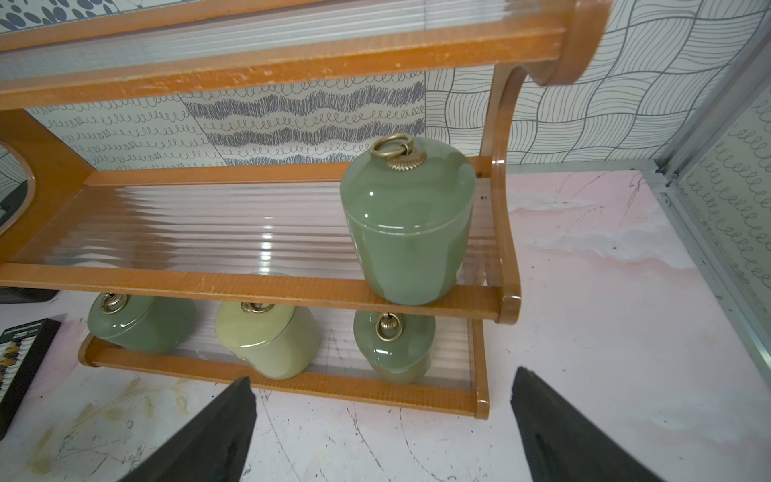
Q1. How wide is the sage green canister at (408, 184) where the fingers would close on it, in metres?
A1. Best guess: 0.067 metres.

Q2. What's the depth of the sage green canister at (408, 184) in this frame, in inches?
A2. Roughly 5.2 inches from the viewpoint.

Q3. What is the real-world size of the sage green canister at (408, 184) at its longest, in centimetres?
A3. I'd put the sage green canister at (408, 184) at 9.5 centimetres.

